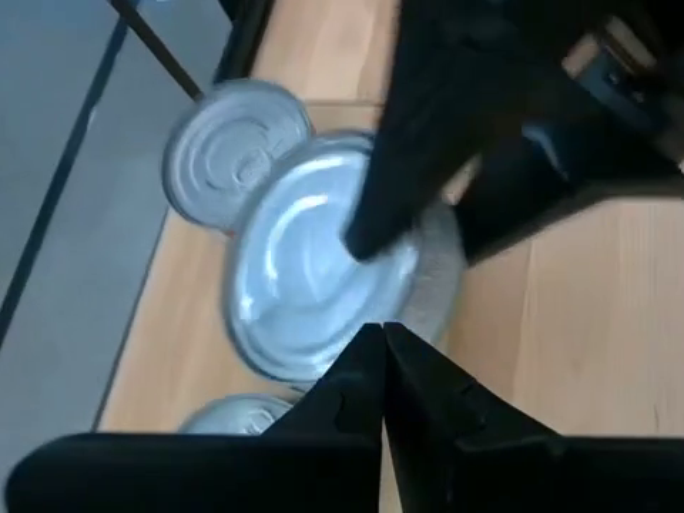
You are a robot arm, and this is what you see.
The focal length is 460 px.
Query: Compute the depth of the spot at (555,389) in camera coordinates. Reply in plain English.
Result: The spot at (555,389) is at a depth of 25.8 centimetres.
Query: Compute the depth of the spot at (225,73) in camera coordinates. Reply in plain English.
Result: The spot at (225,73) is at a depth of 38.5 centimetres.
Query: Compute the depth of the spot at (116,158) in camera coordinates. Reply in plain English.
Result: The spot at (116,158) is at a depth of 165.4 centimetres.
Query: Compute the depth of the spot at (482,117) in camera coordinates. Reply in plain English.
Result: The spot at (482,117) is at a depth of 9.9 centimetres.
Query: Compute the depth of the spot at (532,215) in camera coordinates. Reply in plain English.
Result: The spot at (532,215) is at a depth of 13.4 centimetres.
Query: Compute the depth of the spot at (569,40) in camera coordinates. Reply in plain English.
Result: The spot at (569,40) is at a depth of 8.2 centimetres.
